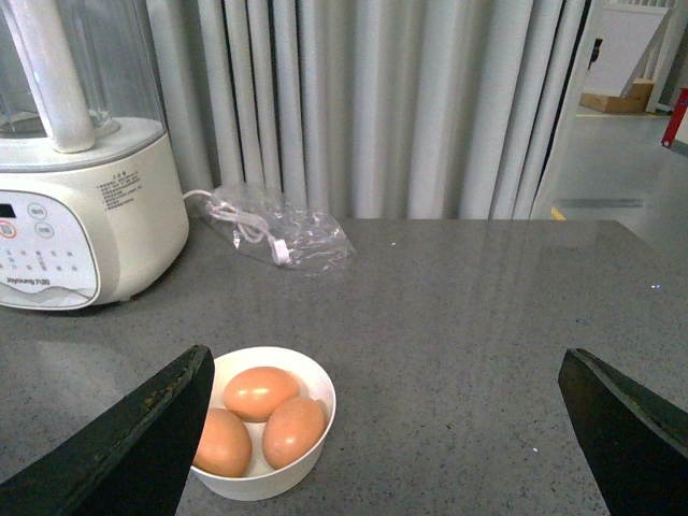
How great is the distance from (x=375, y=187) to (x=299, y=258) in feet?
0.715

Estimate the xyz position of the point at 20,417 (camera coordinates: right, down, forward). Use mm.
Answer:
(-269, 128, 352)

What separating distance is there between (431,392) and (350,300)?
15.8cm

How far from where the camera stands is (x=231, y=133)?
0.628 m

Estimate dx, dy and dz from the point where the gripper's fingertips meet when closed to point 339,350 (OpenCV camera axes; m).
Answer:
(-0.013, 0.064, 0.322)

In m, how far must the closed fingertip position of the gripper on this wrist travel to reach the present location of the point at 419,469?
0.251

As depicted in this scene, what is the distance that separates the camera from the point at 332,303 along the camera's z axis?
49.2cm

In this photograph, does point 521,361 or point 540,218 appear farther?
point 540,218

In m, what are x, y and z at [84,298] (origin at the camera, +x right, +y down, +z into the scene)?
(-0.266, 0.036, 0.434)

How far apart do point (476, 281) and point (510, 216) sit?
24.9cm

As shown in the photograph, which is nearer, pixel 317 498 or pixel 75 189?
pixel 317 498

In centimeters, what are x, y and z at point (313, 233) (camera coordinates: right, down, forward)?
(-4.2, -3.9, 57.4)

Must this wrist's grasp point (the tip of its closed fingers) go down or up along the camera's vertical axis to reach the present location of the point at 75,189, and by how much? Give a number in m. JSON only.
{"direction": "up", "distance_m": 0.090}

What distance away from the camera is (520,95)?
2.059 ft

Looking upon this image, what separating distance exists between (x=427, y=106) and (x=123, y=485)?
65.7cm

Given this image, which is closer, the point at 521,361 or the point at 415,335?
the point at 521,361

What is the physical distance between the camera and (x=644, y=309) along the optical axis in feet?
1.593

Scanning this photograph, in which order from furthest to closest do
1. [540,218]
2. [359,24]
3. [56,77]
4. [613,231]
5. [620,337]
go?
1. [540,218]
2. [613,231]
3. [359,24]
4. [620,337]
5. [56,77]

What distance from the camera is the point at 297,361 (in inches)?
13.93

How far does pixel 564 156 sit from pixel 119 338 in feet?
2.212

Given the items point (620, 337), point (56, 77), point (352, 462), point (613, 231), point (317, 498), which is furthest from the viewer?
point (613, 231)

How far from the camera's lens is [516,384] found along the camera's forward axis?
383 mm

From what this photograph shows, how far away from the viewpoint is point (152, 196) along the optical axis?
471 millimetres

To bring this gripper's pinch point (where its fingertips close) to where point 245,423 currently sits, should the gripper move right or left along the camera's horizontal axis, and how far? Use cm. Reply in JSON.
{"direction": "left", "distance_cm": 8.3}

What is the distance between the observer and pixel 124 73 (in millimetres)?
517

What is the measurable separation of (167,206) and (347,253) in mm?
233

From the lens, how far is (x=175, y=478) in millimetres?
84
